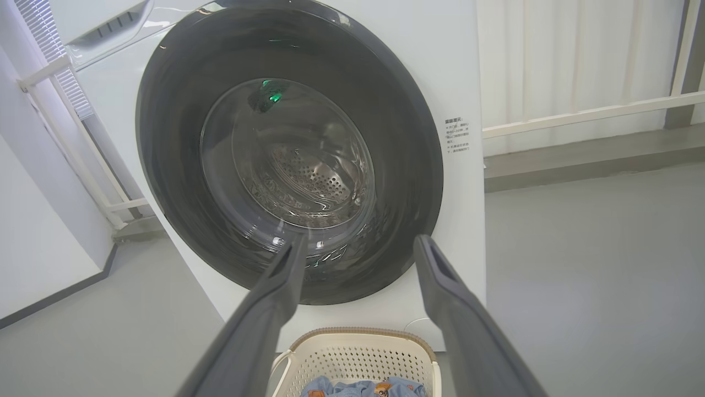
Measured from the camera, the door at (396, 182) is 388 millimetres away.
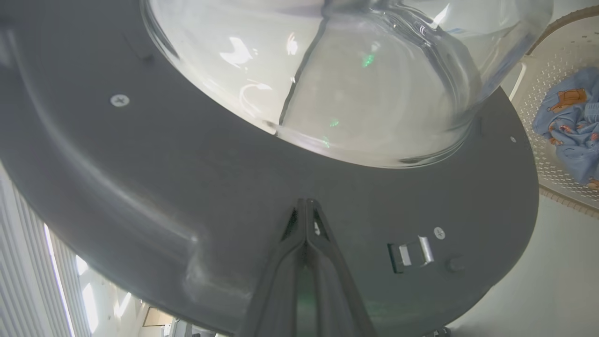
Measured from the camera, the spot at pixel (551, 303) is 372 millimetres away.
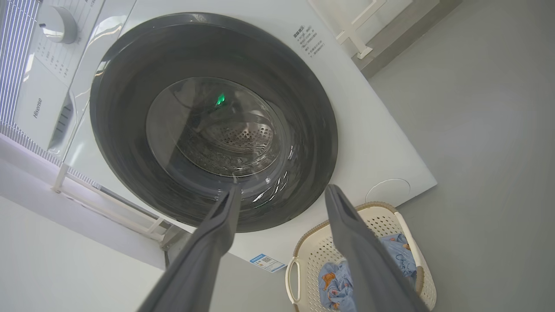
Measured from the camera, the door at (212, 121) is 470 millimetres away.
